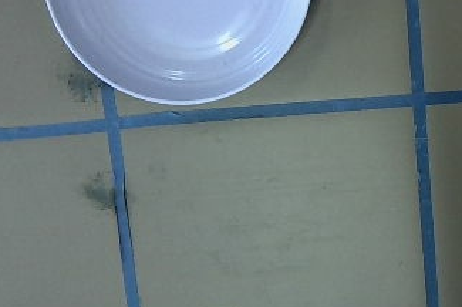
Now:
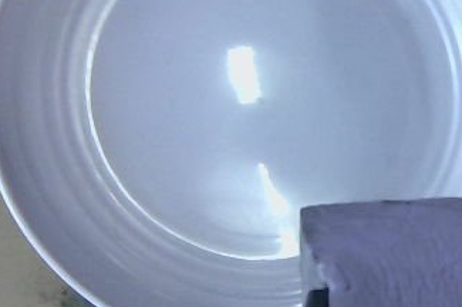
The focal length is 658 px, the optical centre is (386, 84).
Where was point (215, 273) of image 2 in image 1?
[153, 65]
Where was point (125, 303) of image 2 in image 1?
[102, 69]
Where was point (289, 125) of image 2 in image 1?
out of view
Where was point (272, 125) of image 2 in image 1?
out of view
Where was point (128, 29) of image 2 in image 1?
out of view
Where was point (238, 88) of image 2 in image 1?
out of view
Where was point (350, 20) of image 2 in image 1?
out of view
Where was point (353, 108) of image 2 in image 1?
out of view
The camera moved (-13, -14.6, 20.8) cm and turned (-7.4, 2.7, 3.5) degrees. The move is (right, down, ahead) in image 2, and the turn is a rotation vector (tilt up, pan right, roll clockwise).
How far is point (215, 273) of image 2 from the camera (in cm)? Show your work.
Same point in image 1: (153, 65)
Lens distortion: small
With the camera's turn undone = (153, 65) rotated by (7.4, -2.7, -3.5) degrees = (111, -6)
Parallax in y = -6 - 273 = -279 px
Pixels from centre = -6 - 84 = -90 px
Depth = (focal length * move down - pixels from centre * move ahead) / parallax = (658 * (-14.6) - (-90) * 20.8) / (-279) = (-9606.8 - (-1872)) / (-279) = -7734.8 / (-279) = 27.7 cm
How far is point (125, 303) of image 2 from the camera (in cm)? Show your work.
Same point in image 1: (102, 69)
Lens distortion: small
With the camera's turn undone = (102, 69) rotated by (7.4, -2.7, -3.5) degrees = (58, 1)
Parallax in y = 1 - 303 = -302 px
Pixels from centre = 1 - 84 = -83 px
Depth = (focal length * move down - pixels from centre * move ahead) / parallax = (658 * (-14.6) - (-83) * 20.8) / (-302) = (-9606.8 - (-1726.4)) / (-302) = -7880.4 / (-302) = 26.1 cm
